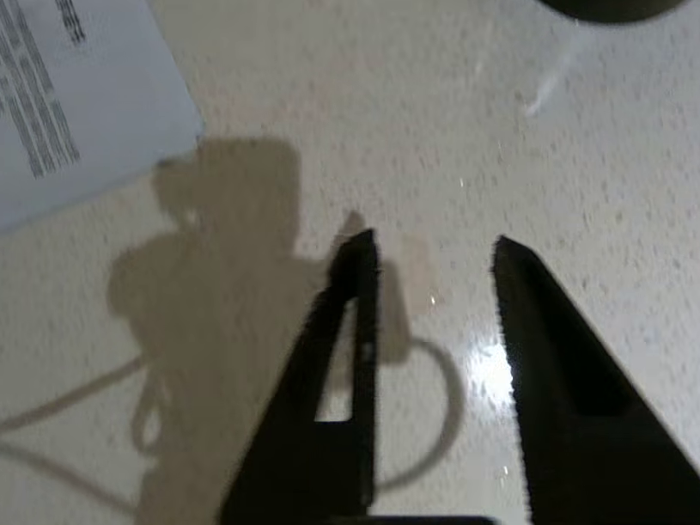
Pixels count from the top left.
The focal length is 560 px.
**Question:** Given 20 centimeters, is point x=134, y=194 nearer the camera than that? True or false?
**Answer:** False.

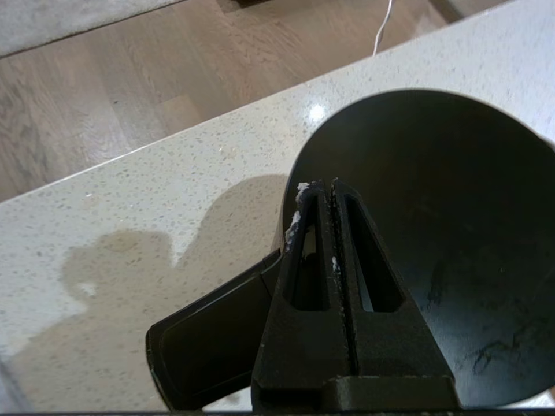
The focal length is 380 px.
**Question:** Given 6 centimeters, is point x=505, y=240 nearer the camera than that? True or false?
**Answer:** False.

